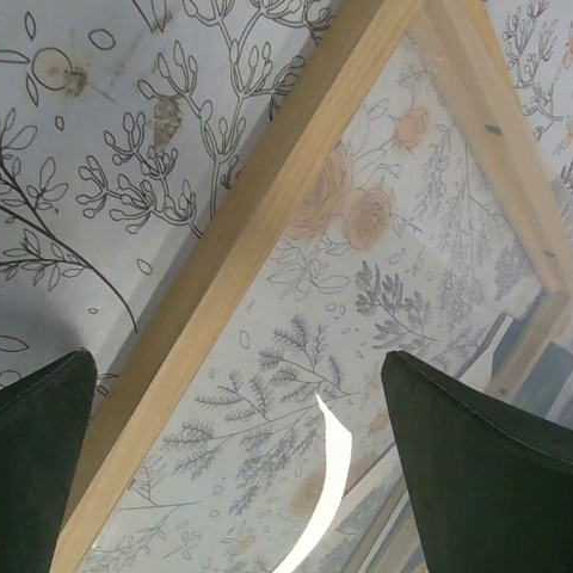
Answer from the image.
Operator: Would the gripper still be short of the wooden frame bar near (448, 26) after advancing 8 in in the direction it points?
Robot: No.
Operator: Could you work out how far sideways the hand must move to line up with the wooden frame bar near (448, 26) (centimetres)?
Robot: 7.6 cm to the right.
